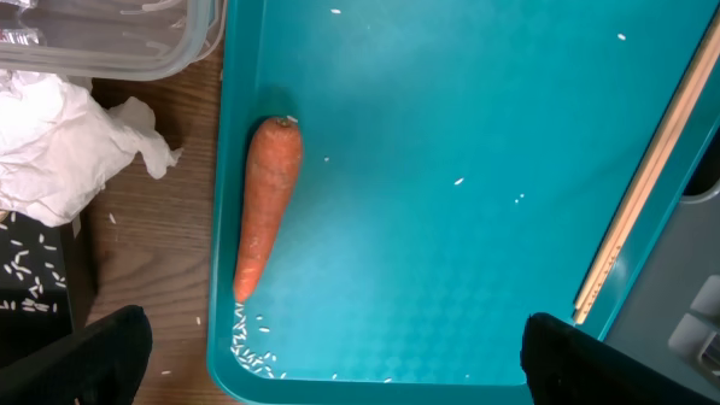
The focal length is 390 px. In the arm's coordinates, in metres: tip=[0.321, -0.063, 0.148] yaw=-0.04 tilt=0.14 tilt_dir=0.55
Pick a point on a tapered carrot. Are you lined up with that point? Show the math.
Tapered carrot: pixel (276, 151)
Going straight down, the gripper lands at: (306, 151)
Offset right in the picture ≈ -0.016 m
Offset up in the picture ≈ 0.008 m
Picture right, in the arm's axes = (cos(yaw), sin(yaw)) = (cos(-0.04), sin(-0.04)) = (0.999, -0.040)
Picture up, in the arm's axes = (-sin(yaw), cos(yaw)) = (0.040, 0.999)
Move = offset right · picture right + offset up · picture up = -0.016 · (0.999, -0.040) + 0.008 · (0.040, 0.999) = (-0.016, 0.009) m
New position = tip + move = (0.321, -0.063) + (-0.016, 0.009) = (0.305, -0.054) m
Length of the move = √((-0.016)² + 0.009²) = 0.018 m
Lined up (within 0.02 m)? 0.018 < 0.02, so yes
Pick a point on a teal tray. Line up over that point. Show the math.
Teal tray: pixel (474, 84)
Going straight down, the gripper lands at: (306, 151)
Offset right in the picture ≈ 0.100 m
Offset up in the picture ≈ 0.039 m
Picture right, in the arm's axes = (cos(yaw), sin(yaw)) = (cos(-0.04), sin(-0.04)) = (0.999, -0.040)
Picture up, in the arm's axes = (-sin(yaw), cos(yaw)) = (0.040, 0.999)
Move = offset right · picture right + offset up · picture up = 0.100 · (0.999, -0.040) + 0.039 · (0.040, 0.999) = (0.101, 0.035) m
New position = tip + move = (0.321, -0.063) + (0.101, 0.035) = (0.422, -0.028) m
Length of the move = √(0.101² + 0.035²) = 0.107 m
Lined up before the move (within 0.02 m)? 0.107 ≥ 0.02, so no
